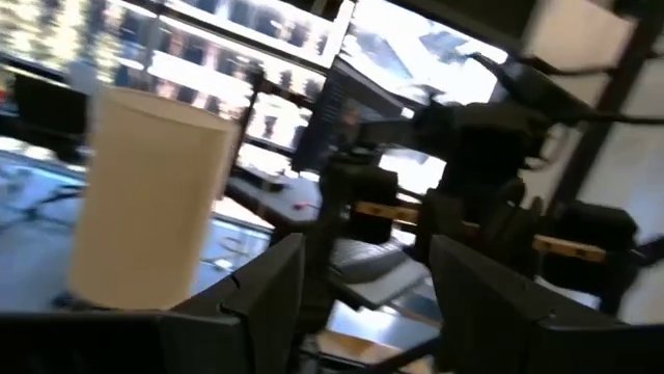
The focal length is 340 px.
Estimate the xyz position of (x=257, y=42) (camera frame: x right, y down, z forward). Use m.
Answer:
(-0.720, -1.376, 3.108)

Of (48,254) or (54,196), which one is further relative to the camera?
(54,196)

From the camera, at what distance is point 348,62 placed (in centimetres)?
102.4

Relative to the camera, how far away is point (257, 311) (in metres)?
0.063

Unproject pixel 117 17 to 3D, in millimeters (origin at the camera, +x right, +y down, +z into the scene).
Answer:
(-1901, -1511, 2901)

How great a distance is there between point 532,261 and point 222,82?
10.945 ft

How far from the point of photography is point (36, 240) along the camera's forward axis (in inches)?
82.43

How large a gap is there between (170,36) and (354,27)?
166.5 centimetres

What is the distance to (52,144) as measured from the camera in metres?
1.568

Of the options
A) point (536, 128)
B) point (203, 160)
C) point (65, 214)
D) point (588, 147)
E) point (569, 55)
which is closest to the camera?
point (536, 128)

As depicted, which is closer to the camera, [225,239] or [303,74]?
[225,239]

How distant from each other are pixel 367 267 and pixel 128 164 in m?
0.798

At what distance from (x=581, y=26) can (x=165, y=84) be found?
3.683 m

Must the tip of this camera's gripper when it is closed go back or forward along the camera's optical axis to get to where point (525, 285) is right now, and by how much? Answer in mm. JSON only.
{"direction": "back", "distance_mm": 38}

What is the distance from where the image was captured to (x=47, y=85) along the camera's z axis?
5.461 ft

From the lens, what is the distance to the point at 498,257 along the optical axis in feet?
0.715

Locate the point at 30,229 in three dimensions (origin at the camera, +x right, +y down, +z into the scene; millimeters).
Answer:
(-2006, 255, 2187)

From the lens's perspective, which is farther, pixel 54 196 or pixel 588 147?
pixel 54 196

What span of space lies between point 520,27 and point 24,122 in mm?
3758

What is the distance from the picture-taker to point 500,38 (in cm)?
313.0

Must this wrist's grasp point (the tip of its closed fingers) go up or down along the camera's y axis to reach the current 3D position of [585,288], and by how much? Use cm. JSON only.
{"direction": "down", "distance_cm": 4.9}

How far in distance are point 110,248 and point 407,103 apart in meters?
1.284

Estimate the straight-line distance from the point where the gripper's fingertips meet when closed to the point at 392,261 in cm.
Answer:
109.9

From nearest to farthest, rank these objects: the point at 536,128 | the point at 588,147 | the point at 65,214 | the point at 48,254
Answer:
the point at 536,128 → the point at 588,147 → the point at 48,254 → the point at 65,214

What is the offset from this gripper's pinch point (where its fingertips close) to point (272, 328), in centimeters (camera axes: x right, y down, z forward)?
(-2.4, 1.1, -3.8)

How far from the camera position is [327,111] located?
3.461 ft

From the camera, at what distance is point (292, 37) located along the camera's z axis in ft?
10.260
